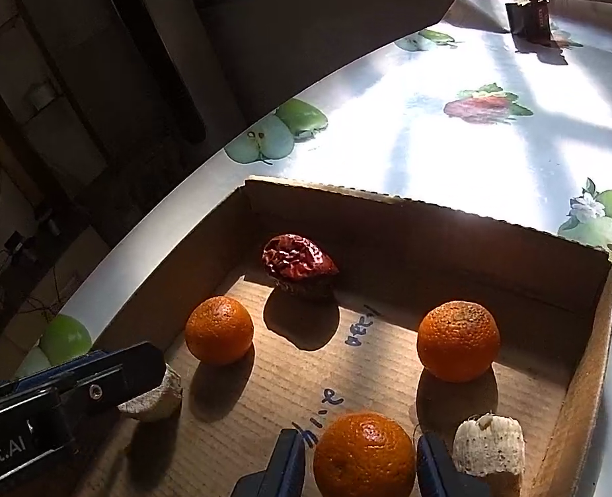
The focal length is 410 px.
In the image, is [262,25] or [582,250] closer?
[582,250]

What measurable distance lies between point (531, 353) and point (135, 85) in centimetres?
192.0

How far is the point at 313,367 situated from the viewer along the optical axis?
173mm

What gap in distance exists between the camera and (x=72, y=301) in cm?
25.0

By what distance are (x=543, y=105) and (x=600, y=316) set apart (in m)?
0.245

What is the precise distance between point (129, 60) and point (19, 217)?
833mm

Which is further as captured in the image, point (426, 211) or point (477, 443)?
point (426, 211)

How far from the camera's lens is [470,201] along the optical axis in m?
0.226

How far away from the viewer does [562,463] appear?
0.091 metres

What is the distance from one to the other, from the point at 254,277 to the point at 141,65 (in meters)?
1.794

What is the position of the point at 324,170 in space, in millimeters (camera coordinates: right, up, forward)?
(13, 58, 295)

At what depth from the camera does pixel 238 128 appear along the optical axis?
6.459 ft

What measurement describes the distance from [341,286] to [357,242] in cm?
2.5

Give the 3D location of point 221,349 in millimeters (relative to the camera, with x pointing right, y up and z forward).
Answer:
(-39, -45, 180)

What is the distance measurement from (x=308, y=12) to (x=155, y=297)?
5.152ft

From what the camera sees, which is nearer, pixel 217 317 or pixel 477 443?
pixel 477 443

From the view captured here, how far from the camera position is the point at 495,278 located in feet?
0.551

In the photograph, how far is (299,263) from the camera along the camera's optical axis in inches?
7.59

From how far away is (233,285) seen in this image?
0.233 m

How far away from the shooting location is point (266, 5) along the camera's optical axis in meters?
1.520

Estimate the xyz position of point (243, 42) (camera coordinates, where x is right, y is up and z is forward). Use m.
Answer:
(-0.313, 0.982, 1.731)

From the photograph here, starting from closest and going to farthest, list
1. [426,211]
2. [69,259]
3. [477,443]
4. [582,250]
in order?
1. [477,443]
2. [582,250]
3. [426,211]
4. [69,259]

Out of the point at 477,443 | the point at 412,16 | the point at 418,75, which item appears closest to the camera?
the point at 477,443
